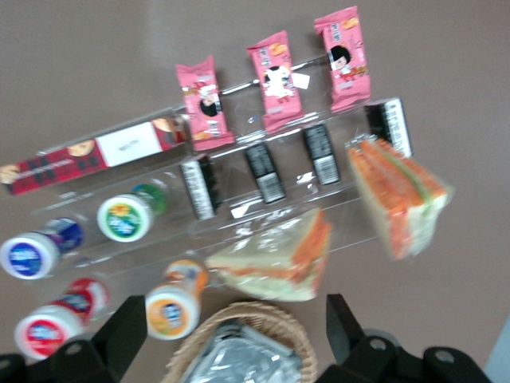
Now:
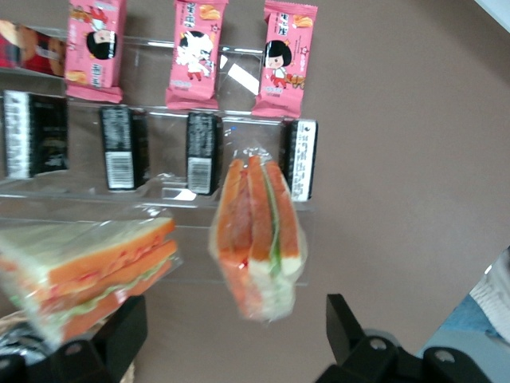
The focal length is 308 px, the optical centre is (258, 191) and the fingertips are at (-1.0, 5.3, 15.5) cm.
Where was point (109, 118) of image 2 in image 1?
[253, 155]
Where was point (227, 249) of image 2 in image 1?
[392, 207]
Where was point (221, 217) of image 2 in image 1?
[371, 188]
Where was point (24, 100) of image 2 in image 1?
[196, 166]
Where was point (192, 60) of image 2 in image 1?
[278, 88]
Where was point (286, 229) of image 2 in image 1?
[424, 179]
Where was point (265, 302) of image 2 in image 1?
[414, 240]
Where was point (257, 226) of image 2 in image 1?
[400, 184]
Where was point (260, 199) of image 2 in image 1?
[390, 168]
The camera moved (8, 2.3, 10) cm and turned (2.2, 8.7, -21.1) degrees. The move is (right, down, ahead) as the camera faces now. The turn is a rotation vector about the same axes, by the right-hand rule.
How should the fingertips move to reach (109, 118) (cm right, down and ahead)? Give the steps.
In image 1: (253, 155)
Lens distortion: small
With the camera's turn undone = (253, 155) rotated by (-2.2, -8.7, 21.1) degrees = (218, 158)
Shift in x = 218 - 109 = 109 px
Pixels from centre = 218 - 258 = -40 px
Depth = (focal length × move right - pixels from centre × move ahead) / shift = (308 × 8 - (-40) × 10) / 109 = (2464 - (-400)) / 109 = 2864 / 109 = 26.3 cm
Right of the camera ≈ -12.8 cm
Down from the camera ≈ -6.3 cm
From the fingertips = (right, down, depth) - fingertips = (-12.8, -6.3, 26.3) - (-1.0, 5.3, 15.5) = (-11.8, -11.6, 10.8) cm
If I closed now, would that point be between the fingertips? no
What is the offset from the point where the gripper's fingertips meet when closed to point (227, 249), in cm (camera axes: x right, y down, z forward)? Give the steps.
In image 1: (392, 207)
Lens distortion: small
With the camera's turn undone = (392, 207) rotated by (-2.2, -8.7, 21.1) degrees = (325, 254)
Shift in x = 325 - 227 = 98 px
Pixels from centre = 325 - 258 = 67 px
Depth = (focal length × move right - pixels from centre × move ahead) / shift = (308 × 8 - 67 × 10) / 98 = (2464 - 670) / 98 = 1794 / 98 = 18.3 cm
Right of the camera = (x - centre x) × depth / focal length = (227 - 258) × 18.3 / 308 = -1.8 cm
Down from the camera = (y - centre y) × depth / focal length = (249 - 191) × 18.3 / 308 = 3.4 cm
From the fingertips = (right, down, depth) - fingertips = (-1.8, 3.4, 18.3) - (-1.0, 5.3, 15.5) = (-0.8, -1.9, 2.8) cm
If I closed now, would that point be between the fingertips? no
